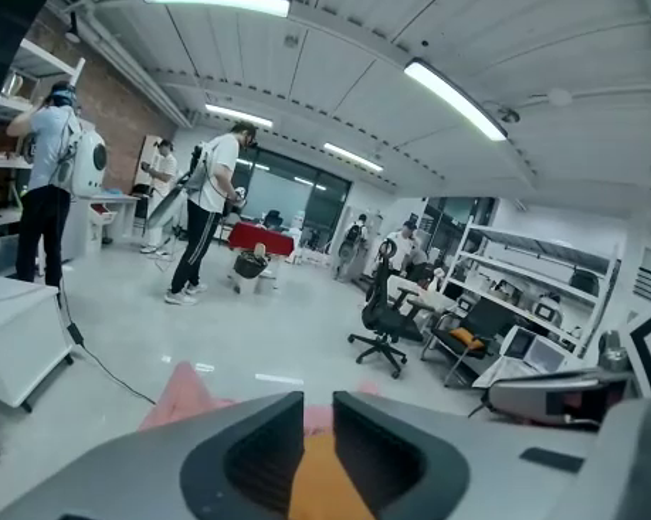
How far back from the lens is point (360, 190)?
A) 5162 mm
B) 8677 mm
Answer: A
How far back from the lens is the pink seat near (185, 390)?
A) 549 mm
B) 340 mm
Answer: B
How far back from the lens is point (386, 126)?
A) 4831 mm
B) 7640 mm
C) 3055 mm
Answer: C
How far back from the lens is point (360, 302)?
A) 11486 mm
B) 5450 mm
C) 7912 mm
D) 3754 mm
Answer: D
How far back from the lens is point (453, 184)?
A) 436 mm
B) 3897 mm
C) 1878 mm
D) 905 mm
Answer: B
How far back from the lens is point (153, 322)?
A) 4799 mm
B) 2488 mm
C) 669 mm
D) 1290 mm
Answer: D
